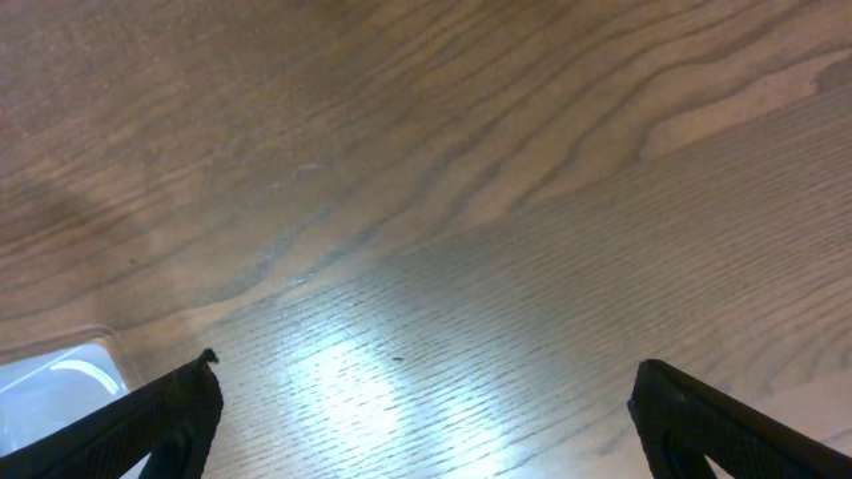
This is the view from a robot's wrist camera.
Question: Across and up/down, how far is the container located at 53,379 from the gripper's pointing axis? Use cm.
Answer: Left by 21.9 centimetres / down by 11.1 centimetres.

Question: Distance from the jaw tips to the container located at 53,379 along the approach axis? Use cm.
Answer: 12.2 centimetres.

